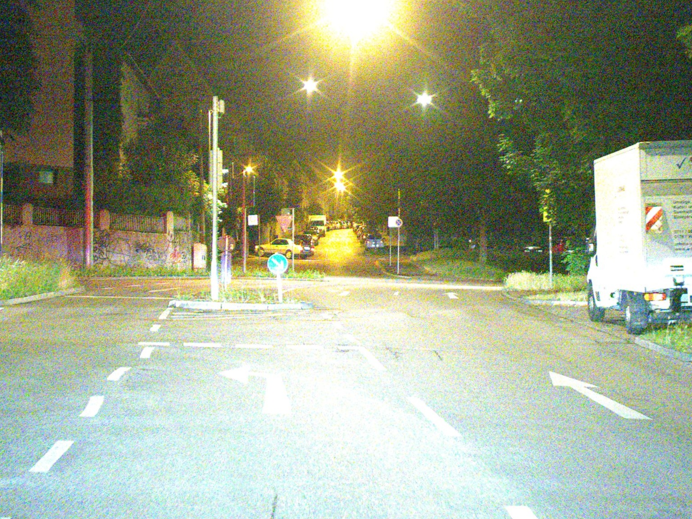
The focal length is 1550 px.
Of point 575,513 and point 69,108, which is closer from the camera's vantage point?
point 575,513

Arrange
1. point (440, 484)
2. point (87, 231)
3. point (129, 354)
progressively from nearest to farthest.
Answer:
point (440, 484)
point (129, 354)
point (87, 231)

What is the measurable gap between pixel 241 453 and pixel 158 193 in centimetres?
5472

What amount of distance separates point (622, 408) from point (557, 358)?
5916 mm

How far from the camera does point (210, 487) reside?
30.7 feet

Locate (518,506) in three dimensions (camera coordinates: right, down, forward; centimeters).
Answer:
(99, 141, 892)

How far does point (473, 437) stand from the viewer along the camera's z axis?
39.0 feet

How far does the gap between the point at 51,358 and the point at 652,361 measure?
7.80 metres

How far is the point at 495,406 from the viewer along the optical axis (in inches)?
563

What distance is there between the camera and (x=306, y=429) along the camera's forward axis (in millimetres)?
12447

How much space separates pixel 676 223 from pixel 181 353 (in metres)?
8.26

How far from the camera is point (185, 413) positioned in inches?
520

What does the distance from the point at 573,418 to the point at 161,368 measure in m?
5.61

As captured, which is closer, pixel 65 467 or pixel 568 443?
pixel 65 467

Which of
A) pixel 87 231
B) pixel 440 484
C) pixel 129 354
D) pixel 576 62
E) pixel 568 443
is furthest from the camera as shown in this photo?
pixel 87 231

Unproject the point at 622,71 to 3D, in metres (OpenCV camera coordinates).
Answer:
(6.10, -4.12, 34.15)

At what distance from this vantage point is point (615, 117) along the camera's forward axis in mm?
34564

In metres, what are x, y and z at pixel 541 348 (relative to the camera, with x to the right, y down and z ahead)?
(2.79, 1.27, 22.15)

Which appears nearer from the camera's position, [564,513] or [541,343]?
[564,513]

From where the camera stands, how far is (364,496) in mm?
9185

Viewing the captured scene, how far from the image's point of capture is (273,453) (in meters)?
10.8

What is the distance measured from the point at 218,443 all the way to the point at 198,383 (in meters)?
4.54

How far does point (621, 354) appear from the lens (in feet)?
69.9
